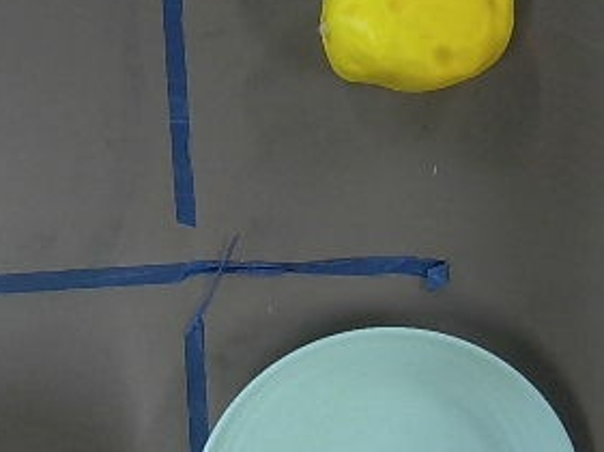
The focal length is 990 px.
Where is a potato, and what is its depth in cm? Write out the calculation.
Position in the image: (415, 18)
Endpoints: (319, 20), (514, 20)
Apparent span = 514 - 319 = 195 px
Real span ≈ 9.1 cm
Depth = focal length * real span / apparent span = 990 * 9.1 / 195 = 46.2 cm
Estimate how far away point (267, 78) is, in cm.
50.4
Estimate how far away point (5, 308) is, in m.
0.510
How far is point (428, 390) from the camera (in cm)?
50.5
